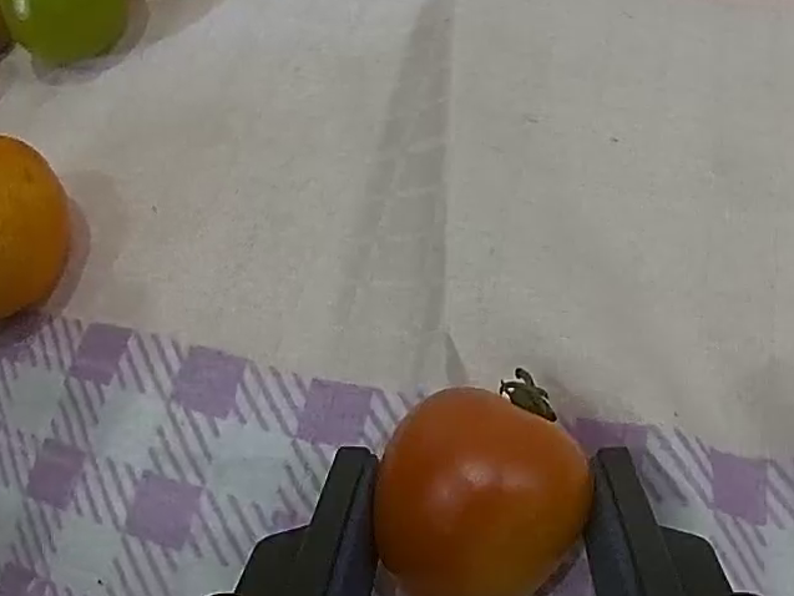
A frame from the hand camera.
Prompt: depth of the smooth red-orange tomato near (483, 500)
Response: around 0.101 m

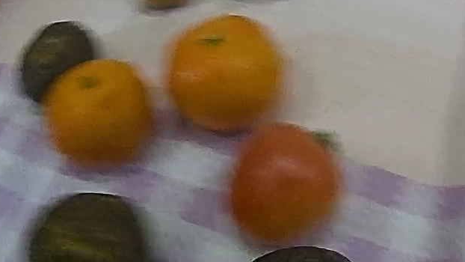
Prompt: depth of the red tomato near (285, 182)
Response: around 0.122 m

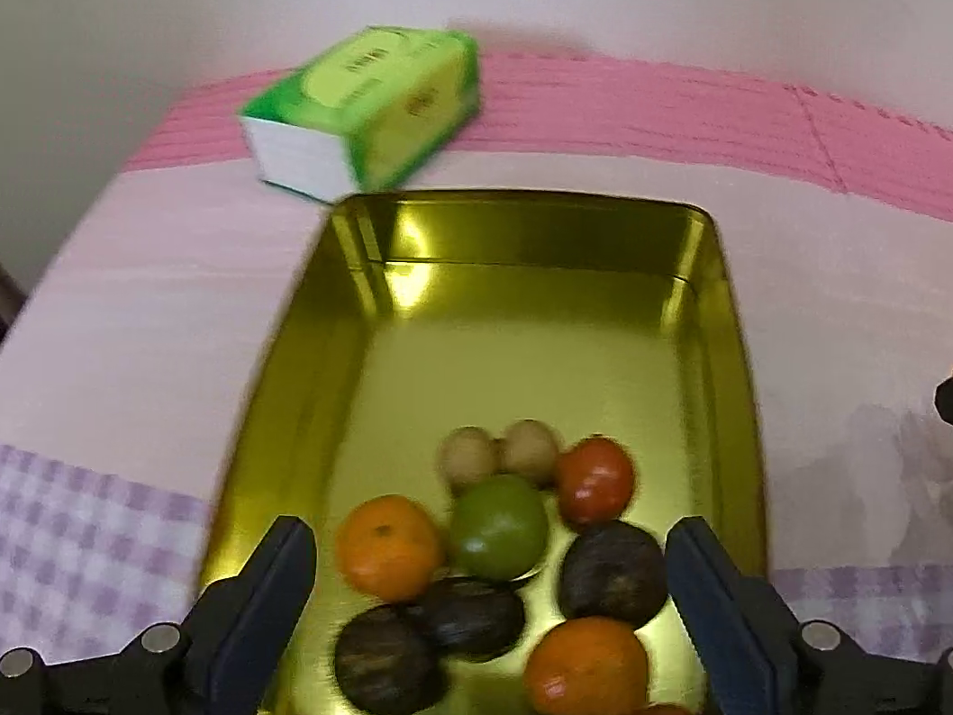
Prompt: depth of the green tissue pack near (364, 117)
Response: around 0.270 m

